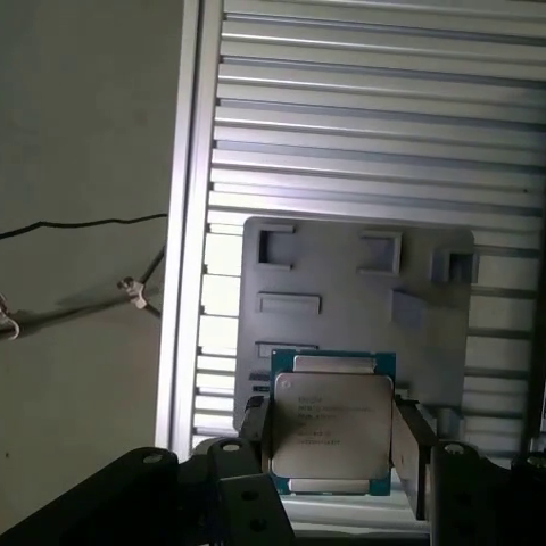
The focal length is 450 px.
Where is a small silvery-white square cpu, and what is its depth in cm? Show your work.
Position in the image: (332, 418)
Edge pixels: (331, 479), (333, 373)
Size in pixels = √((333 − 331)² + (479 − 373)²) = 106 px
Actual size ≈ 3.8 cm
Distance = focal length × actual size / size in pixels = 450 × 3.8 / 106 = 16.1 cm
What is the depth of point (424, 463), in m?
0.12
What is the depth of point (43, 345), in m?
1.27
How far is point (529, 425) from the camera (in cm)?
42.6
